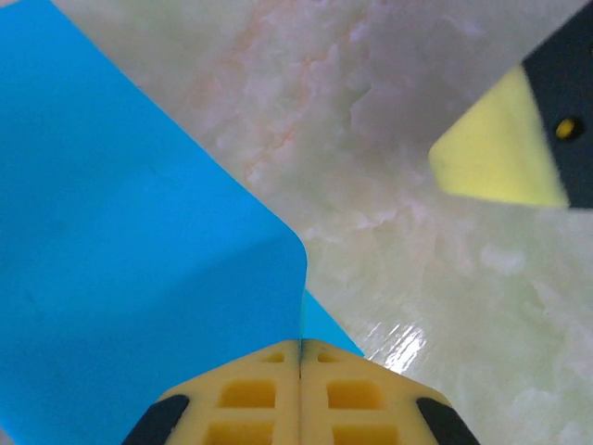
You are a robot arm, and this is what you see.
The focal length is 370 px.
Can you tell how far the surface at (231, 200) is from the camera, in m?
0.147 m.
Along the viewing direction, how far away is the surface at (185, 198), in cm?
14.3 cm.
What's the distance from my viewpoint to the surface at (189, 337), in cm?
12.9 cm.
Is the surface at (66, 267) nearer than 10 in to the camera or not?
Yes.
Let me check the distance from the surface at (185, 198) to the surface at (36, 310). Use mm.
62 mm.
